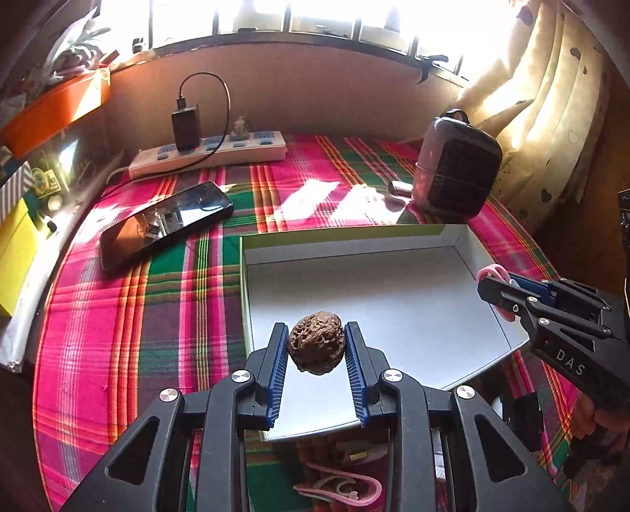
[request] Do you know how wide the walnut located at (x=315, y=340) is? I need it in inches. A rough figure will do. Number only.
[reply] 1
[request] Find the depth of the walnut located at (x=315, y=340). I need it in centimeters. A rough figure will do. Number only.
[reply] 10
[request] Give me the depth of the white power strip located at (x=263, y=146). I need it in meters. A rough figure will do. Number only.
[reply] 0.32
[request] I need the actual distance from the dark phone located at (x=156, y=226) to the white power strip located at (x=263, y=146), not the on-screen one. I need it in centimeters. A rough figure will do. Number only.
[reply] 20
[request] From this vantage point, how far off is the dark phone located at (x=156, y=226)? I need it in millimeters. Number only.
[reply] 212
